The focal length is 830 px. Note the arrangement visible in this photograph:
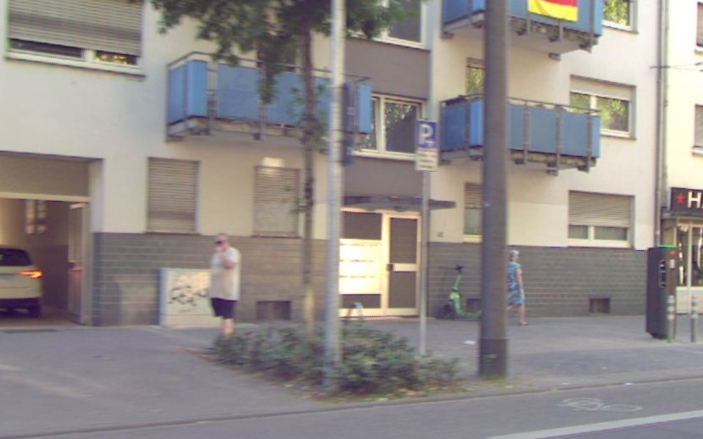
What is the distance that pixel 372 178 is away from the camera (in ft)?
60.1

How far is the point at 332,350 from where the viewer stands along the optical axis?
9.74 meters

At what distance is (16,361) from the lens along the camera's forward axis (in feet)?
34.0

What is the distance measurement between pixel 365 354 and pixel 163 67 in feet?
23.5

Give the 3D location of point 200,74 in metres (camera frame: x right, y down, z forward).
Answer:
(-2.66, -2.44, 14.61)

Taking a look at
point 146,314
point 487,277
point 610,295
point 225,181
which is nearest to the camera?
point 487,277

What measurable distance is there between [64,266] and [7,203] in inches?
283

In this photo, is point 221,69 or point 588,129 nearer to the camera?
point 221,69

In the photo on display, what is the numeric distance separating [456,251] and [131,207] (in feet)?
25.6

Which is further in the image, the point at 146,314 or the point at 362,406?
the point at 146,314

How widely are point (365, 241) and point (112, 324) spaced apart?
6.11m

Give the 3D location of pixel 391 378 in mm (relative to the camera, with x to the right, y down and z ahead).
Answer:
(463, 1833, 9974)

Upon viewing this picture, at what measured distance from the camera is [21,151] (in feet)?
47.8

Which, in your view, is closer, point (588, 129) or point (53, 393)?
point (53, 393)

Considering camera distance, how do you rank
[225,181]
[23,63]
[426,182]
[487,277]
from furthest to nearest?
1. [426,182]
2. [225,181]
3. [23,63]
4. [487,277]

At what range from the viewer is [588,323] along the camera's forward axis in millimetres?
18127

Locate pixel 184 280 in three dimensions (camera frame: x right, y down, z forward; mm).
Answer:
(-3122, 1093, 15360)

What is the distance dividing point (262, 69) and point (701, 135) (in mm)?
16473

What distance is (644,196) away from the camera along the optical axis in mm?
23017

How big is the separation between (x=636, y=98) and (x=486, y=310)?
13.8 metres

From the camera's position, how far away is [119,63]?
1531cm

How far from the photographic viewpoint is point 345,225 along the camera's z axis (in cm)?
1808

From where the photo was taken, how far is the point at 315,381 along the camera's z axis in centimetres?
924
